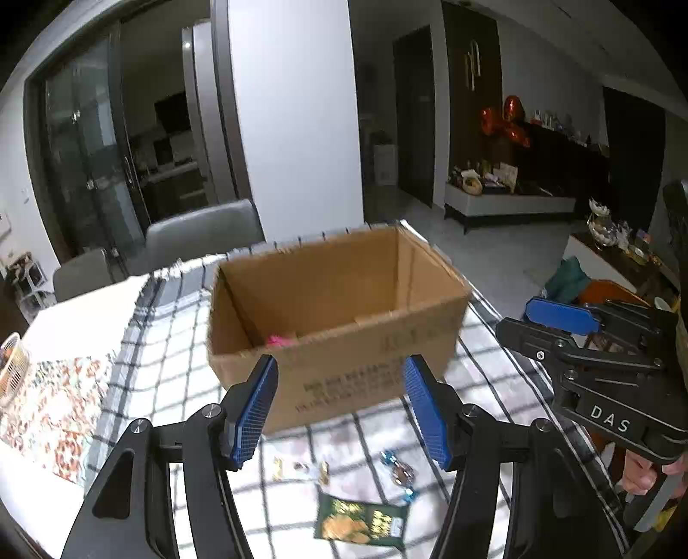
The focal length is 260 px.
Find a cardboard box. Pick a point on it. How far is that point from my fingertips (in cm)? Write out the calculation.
Where the fingertips would meet: pixel (340, 361), depth: about 13.1 cm
Cardboard box: pixel (359, 301), depth: about 37.8 cm
Ahead = object depth - fingertip depth = 37.8 - 13.1 = 24.7 cm
Right of the fingertips: about 2.7 cm
Down from the fingertips: about -2.2 cm
Distance = sqrt(ahead^2 + right^2 + down^2) = sqrt(24.7^2 + 2.7^2 + (-2.2)^2) = 24.9 cm
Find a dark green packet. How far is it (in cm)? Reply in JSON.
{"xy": [342, 519], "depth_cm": 18.3}
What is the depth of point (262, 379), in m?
0.098
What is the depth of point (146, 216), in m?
1.228
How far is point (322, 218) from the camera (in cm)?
145.3
